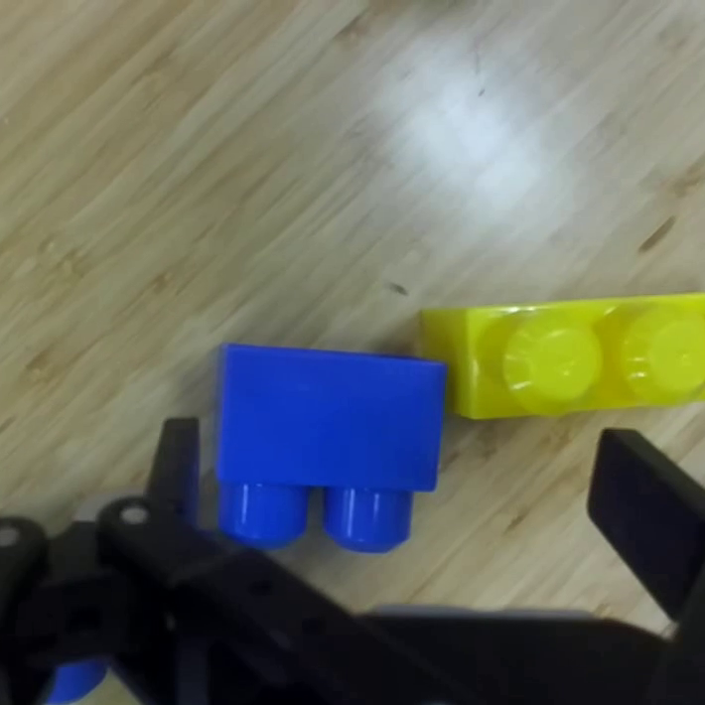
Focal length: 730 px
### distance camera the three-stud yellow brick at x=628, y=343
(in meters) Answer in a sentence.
Measured from the camera, the three-stud yellow brick at x=628, y=343 is 0.189 meters away.

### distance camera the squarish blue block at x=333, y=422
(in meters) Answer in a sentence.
Measured from the camera, the squarish blue block at x=333, y=422 is 0.204 meters away.

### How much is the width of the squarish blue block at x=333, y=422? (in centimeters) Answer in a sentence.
From the image, the width of the squarish blue block at x=333, y=422 is estimated at 6.4 centimeters.

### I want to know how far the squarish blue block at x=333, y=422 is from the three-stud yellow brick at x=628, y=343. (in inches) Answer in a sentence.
The segment joining the squarish blue block at x=333, y=422 and the three-stud yellow brick at x=628, y=343 has a length of 3.1 inches.

